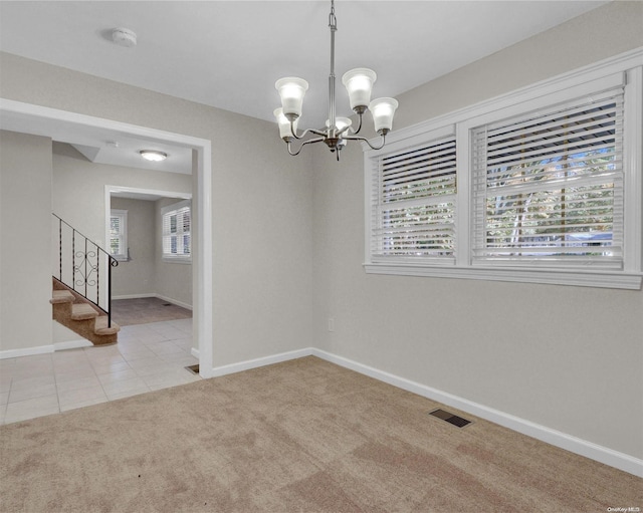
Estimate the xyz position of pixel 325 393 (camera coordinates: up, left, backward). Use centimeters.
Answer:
(-114, -3, -313)

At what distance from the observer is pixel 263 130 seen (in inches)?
151

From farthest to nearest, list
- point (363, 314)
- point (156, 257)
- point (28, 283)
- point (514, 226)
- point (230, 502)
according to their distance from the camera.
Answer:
point (156, 257) > point (28, 283) > point (363, 314) > point (514, 226) > point (230, 502)

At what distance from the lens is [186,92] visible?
10.6 ft

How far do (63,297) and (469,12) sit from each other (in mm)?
4938

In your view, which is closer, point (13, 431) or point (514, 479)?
point (514, 479)

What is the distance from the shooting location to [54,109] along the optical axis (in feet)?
9.05

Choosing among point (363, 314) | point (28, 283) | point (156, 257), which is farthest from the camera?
point (156, 257)

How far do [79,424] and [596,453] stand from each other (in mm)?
3235

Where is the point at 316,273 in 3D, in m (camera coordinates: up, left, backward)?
(-0.19, 0.05, -4.16)

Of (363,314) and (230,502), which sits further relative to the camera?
(363,314)

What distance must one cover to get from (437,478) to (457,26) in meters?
2.61

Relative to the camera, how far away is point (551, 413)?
2.31m

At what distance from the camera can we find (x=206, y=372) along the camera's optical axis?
3492 millimetres

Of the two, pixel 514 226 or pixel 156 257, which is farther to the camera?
pixel 156 257

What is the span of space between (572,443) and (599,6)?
98.7 inches

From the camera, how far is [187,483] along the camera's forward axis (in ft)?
6.32

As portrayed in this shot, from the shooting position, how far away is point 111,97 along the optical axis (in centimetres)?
301

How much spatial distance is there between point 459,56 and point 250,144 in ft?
6.71

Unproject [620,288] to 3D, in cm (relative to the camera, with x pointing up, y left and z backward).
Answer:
(-17, -162, -203)

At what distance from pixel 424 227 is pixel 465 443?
1589 mm

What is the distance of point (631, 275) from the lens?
6.45 ft

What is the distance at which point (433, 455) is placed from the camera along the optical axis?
2.18 meters
